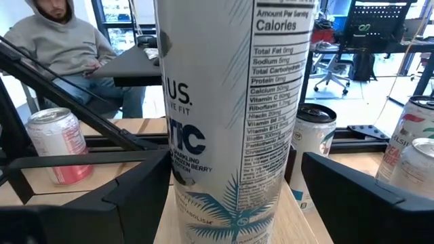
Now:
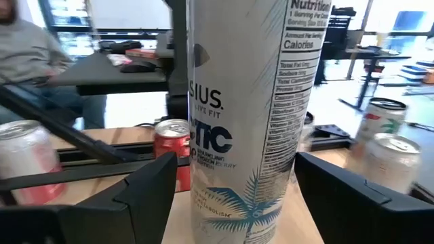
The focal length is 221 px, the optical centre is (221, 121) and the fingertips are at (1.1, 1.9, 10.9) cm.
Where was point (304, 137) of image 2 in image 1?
[322, 138]
